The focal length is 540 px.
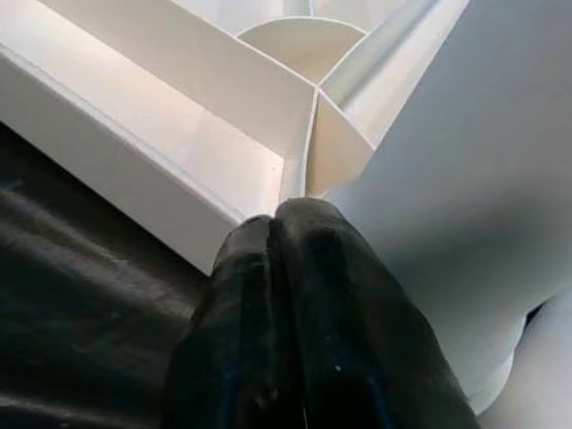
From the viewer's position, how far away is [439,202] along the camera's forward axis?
0.287 feet

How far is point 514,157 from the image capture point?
7.8 cm

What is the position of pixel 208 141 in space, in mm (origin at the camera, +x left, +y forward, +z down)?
(26, 177, -24)

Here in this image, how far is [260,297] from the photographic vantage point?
0.225ft

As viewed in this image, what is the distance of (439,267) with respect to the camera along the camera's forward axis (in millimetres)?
94

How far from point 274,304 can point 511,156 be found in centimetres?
3.9

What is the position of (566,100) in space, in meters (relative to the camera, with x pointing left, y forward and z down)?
(-0.035, 0.070, -0.015)

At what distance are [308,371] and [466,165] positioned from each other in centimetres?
4.0

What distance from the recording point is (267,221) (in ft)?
0.287

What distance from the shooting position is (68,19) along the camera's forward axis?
191 mm

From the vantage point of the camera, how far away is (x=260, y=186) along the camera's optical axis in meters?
0.172

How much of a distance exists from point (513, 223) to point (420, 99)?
23 millimetres

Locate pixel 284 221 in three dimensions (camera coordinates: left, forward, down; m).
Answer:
(0.000, 0.083, 0.001)

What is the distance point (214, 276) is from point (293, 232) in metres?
0.014

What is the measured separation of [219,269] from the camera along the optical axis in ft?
0.264

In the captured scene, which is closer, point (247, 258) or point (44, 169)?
point (247, 258)

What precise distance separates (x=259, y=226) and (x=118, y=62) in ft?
0.426

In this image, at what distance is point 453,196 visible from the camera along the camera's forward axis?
8.6 centimetres
